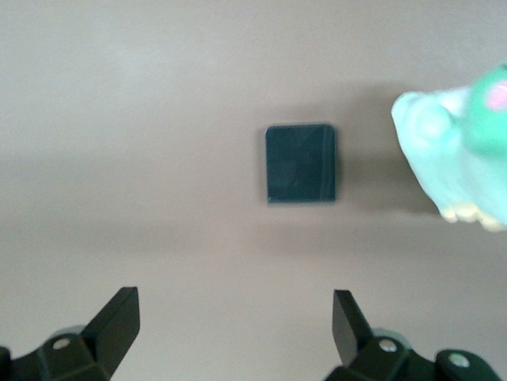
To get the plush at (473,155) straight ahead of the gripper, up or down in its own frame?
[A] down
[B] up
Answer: B
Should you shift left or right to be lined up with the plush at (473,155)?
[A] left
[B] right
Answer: B
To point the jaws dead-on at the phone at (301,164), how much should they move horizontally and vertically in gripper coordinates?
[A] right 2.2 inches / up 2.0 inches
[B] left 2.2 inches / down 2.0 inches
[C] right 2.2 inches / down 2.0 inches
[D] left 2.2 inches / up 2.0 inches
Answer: A
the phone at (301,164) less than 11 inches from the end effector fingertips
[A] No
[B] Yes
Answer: B
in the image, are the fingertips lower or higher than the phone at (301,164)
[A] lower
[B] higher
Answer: A
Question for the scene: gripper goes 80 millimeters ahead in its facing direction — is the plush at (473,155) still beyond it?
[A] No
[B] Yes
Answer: A
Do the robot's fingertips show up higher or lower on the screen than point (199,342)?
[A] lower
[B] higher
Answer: B
